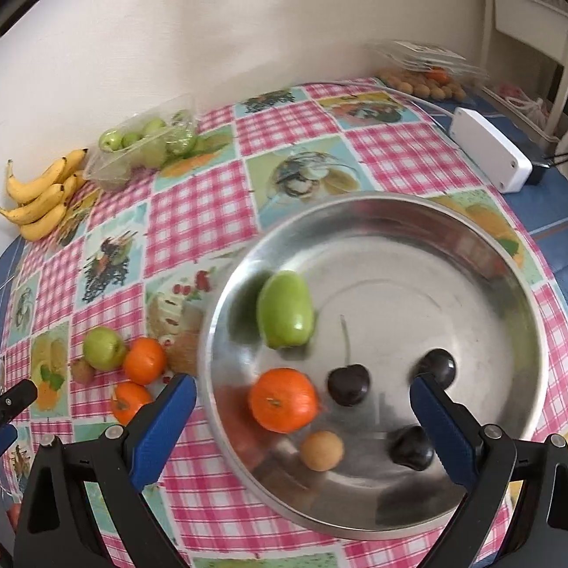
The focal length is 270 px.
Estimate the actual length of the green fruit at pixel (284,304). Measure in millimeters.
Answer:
50
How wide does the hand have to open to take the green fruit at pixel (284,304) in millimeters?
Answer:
35
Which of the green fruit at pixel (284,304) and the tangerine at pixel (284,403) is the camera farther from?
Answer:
green fruit
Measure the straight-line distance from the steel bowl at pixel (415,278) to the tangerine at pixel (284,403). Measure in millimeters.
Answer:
131
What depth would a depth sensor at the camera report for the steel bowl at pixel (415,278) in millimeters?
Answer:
191
